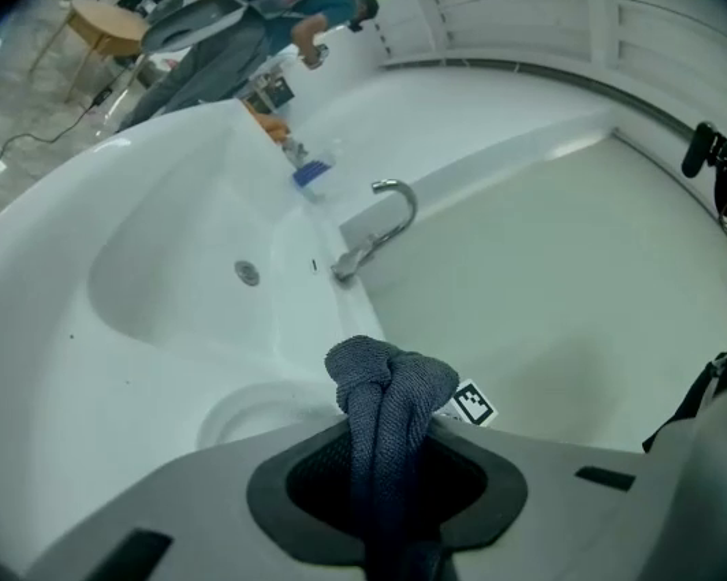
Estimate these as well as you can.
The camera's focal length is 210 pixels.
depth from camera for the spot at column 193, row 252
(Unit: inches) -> Around 12.5 inches.
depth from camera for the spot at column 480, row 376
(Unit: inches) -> Around 19.1 inches.
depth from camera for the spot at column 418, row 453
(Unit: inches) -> Around 2.7 inches.
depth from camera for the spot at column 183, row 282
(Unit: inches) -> Around 10.9 inches.
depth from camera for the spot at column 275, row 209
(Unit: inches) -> Around 24.9 inches.
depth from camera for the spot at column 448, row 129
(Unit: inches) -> Around 33.2 inches.
